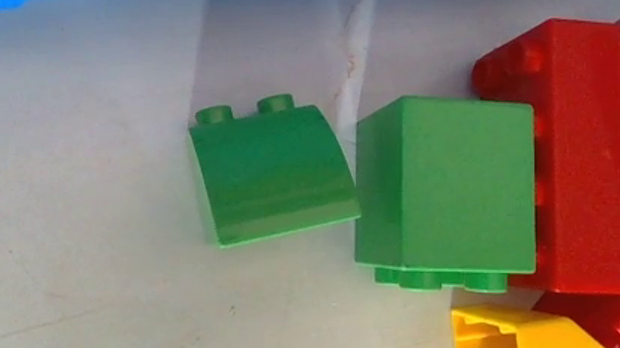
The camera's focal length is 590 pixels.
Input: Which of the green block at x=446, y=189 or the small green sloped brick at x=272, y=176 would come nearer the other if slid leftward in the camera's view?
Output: The green block
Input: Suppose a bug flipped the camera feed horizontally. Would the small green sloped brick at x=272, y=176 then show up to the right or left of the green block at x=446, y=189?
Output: Right
